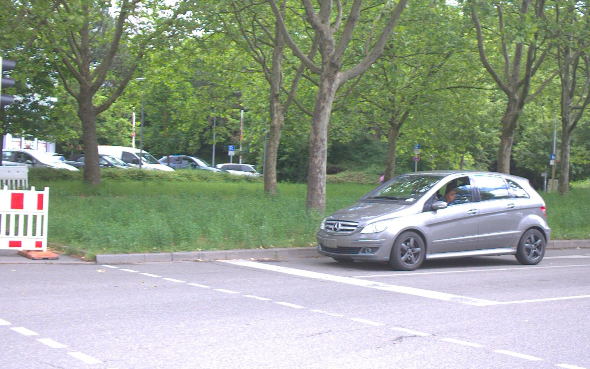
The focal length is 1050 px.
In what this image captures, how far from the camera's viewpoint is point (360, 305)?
12127 mm

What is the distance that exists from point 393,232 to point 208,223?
4.47 m

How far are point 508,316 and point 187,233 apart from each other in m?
7.63

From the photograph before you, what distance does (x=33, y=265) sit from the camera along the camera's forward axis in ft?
51.7

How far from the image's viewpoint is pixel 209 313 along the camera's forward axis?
36.4 feet

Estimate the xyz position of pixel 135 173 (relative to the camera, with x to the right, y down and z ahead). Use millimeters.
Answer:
(-6549, -306, 43849)

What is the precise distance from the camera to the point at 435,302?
496 inches

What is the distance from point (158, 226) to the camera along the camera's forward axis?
17.7 meters

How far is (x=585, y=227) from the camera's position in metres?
23.5

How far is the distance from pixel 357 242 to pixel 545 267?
11.5ft

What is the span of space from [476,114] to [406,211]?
2073 inches

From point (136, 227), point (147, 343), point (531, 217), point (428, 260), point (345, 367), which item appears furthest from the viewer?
point (136, 227)

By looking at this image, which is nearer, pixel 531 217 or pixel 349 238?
pixel 349 238

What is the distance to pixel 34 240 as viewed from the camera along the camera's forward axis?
16.4 m

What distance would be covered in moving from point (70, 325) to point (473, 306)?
15.7 feet

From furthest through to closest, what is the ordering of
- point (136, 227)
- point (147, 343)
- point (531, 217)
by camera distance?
point (136, 227) > point (531, 217) > point (147, 343)

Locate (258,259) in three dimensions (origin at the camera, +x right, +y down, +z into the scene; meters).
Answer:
(-0.57, 1.30, 17.70)

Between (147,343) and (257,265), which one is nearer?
(147,343)

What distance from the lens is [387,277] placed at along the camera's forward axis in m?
15.3

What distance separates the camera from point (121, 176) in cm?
4246

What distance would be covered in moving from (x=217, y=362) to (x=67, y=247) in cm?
975

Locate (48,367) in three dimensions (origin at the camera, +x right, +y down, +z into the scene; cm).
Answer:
(-182, 138, 783)

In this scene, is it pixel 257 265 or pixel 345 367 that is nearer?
pixel 345 367
